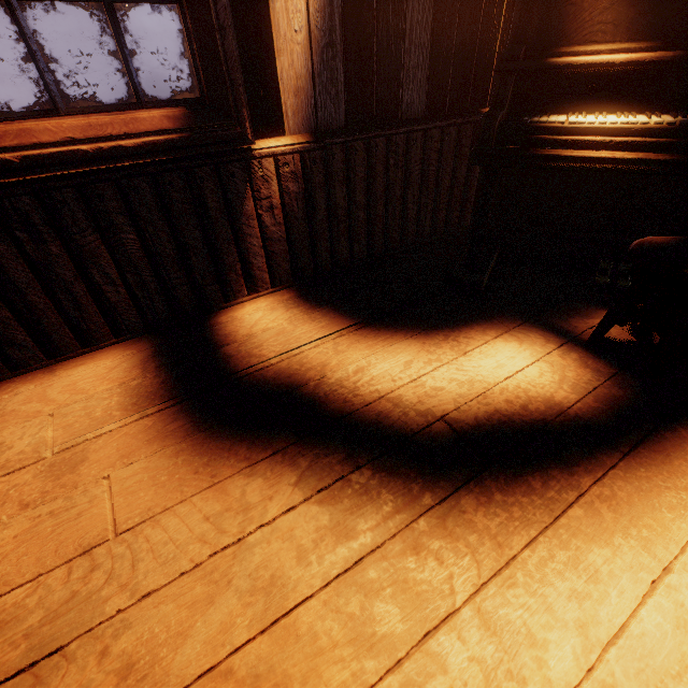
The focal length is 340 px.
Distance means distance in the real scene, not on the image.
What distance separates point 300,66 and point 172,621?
231 cm

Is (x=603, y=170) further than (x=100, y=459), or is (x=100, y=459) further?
(x=603, y=170)

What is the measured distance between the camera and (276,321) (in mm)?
2020

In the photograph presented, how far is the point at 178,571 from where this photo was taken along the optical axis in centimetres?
102

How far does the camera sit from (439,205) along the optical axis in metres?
2.68

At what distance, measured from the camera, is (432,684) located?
0.81 m

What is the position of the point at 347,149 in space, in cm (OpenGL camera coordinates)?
(2, 116, -205)

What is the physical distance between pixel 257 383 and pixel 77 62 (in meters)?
37.5

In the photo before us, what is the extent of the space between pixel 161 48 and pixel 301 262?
4120 centimetres

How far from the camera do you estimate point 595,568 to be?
3.21ft

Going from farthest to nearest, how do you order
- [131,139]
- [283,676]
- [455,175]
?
[455,175], [131,139], [283,676]

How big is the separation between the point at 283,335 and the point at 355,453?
831 mm

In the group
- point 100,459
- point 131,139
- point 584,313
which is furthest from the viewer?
point 584,313

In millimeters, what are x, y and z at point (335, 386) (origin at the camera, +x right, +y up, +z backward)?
(-37, -196, -1586)

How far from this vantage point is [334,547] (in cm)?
105

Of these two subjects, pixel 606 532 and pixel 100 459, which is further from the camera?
pixel 100 459

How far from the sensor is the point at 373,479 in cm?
122

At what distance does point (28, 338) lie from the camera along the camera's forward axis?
1.68 m

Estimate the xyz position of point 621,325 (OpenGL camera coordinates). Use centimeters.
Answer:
(146, 10, -180)

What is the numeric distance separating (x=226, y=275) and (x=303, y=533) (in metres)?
1.51

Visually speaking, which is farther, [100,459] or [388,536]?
[100,459]

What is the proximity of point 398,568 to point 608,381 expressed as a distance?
4.11ft

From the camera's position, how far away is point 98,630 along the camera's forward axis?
92 centimetres
